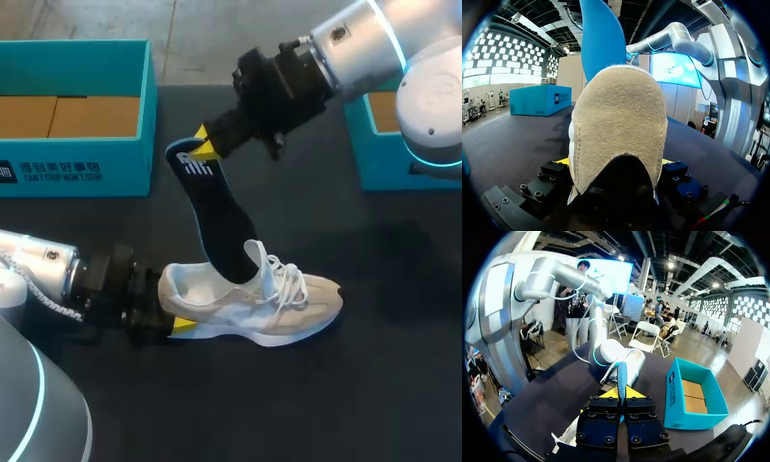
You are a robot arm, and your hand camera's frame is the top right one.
range to the spot at (696, 114):
2.21 meters
measured depth of the spot at (686, 119):
2.29 meters
dist the spot at (676, 158) to the spot at (573, 35):
6.03 meters
closer to viewer the spot at (676, 158) vs the spot at (557, 41):
the spot at (676, 158)
